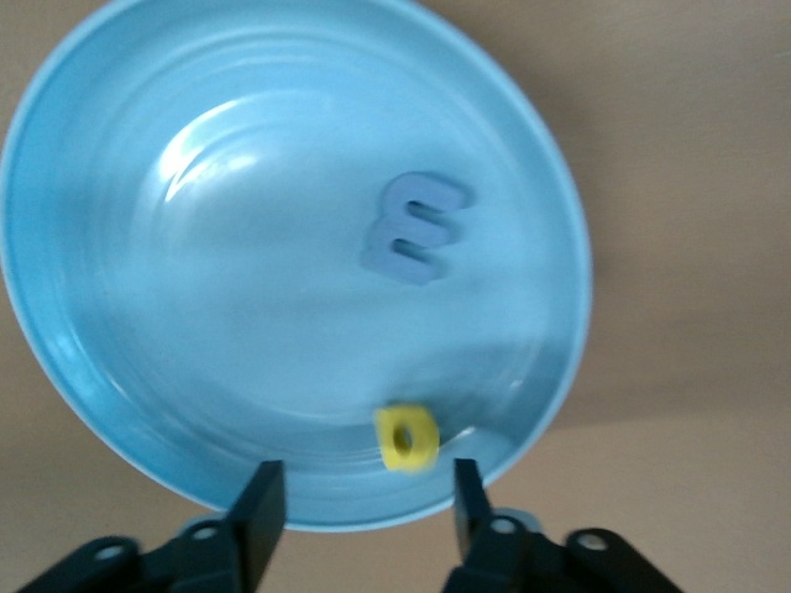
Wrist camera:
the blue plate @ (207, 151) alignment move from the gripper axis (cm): left 5.4; up 11.3
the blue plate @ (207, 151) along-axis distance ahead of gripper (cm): 0.6
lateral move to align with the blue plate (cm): left 5.4
